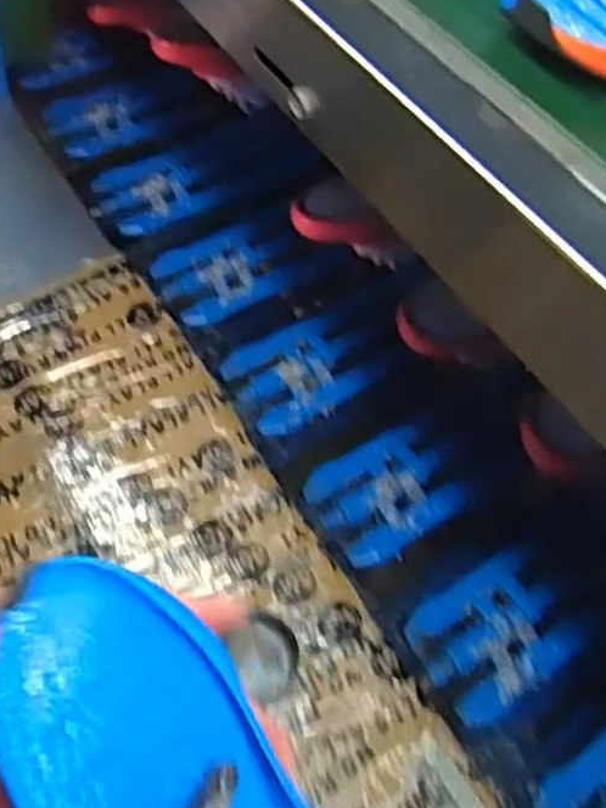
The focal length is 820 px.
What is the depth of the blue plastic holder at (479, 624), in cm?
65.6
